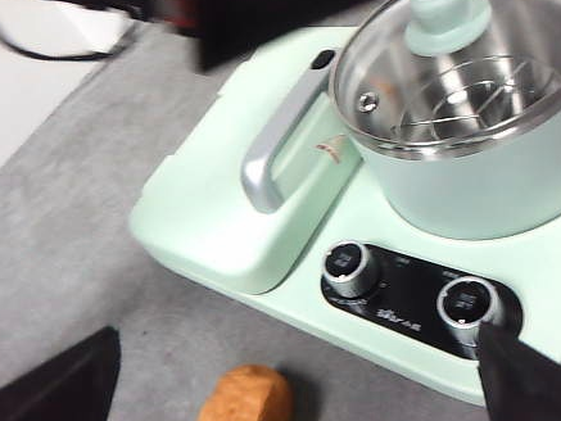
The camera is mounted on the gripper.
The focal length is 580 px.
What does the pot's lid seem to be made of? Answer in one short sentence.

It seems to be made of clear glass with a metal rim.

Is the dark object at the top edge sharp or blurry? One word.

Blurry

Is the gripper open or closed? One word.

Open

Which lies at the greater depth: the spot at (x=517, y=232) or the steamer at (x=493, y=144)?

spot at (x=517, y=232)

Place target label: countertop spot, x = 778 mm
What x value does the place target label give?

778 mm

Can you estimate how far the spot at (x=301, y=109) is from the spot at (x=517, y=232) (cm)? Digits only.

16.6

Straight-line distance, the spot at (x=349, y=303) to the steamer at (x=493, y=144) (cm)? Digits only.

13.8

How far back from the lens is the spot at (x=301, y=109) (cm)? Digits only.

40.8

